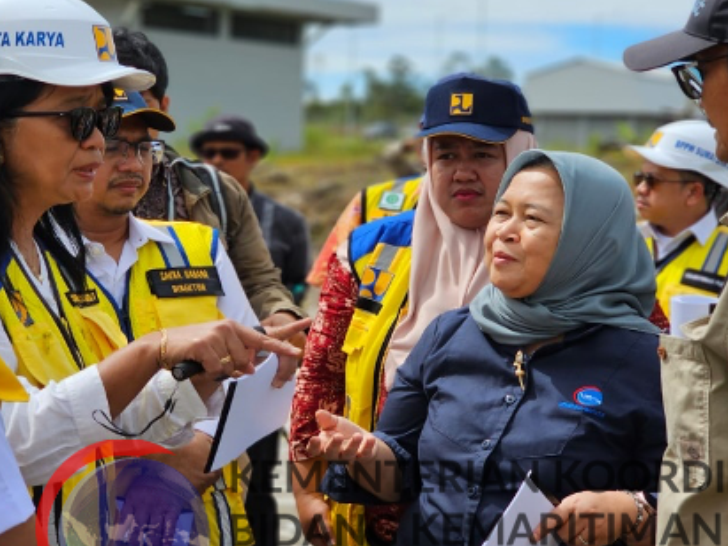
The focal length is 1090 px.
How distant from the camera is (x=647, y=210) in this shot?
571 centimetres

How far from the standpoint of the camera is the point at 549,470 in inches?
106

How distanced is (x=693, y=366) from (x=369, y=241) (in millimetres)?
1759

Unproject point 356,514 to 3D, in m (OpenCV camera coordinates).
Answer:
(-0.02, 0.75, 3.41)

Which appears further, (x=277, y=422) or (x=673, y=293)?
(x=673, y=293)

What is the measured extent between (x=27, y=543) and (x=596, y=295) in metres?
1.62

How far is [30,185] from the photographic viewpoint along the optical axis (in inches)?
103

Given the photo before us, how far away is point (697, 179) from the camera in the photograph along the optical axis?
5628 mm

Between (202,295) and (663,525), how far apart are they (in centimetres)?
157

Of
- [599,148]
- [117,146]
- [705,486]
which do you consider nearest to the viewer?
[705,486]

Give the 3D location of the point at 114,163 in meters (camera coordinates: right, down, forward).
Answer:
(-0.79, -0.35, 3.43)

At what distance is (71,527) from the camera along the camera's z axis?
2428 mm

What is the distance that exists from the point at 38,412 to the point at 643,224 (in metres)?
4.23

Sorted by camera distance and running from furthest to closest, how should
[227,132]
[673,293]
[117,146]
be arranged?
[227,132]
[673,293]
[117,146]

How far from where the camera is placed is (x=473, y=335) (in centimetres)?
293

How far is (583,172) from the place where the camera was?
2.91 meters

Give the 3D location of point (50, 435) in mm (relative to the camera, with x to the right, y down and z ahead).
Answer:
(-664, 343, 2296)

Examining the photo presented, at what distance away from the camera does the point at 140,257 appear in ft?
10.8

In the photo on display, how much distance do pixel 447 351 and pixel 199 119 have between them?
3450 centimetres

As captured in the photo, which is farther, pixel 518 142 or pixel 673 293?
pixel 673 293

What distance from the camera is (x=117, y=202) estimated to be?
3.36 m

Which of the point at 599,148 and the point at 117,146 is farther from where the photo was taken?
the point at 599,148

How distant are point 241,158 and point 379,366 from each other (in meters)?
3.51
